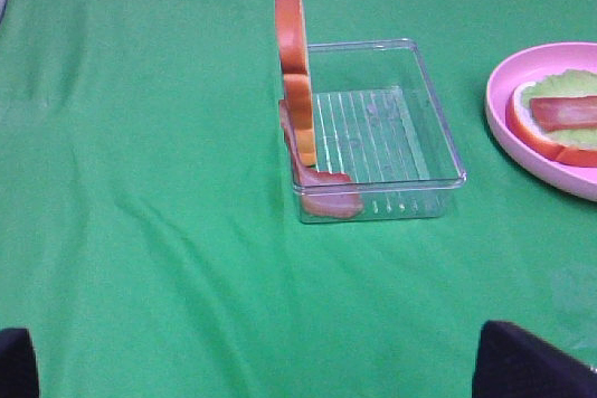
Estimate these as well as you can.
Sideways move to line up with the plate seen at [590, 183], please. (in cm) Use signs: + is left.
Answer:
-27
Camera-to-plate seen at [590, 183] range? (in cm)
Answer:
43
